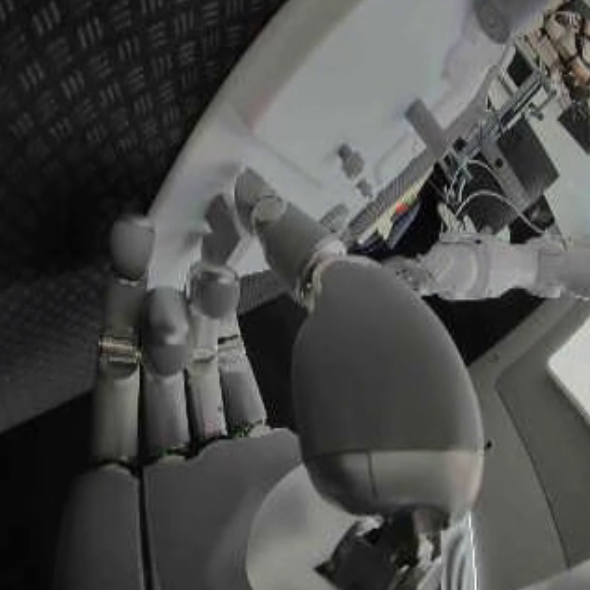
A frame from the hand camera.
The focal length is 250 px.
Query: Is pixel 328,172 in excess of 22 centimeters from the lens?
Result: no
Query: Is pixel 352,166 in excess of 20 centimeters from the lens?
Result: no
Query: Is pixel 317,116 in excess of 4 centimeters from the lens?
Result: yes
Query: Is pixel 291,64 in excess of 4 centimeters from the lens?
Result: yes
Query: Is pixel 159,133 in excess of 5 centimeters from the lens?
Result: yes
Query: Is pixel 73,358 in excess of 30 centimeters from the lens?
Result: no
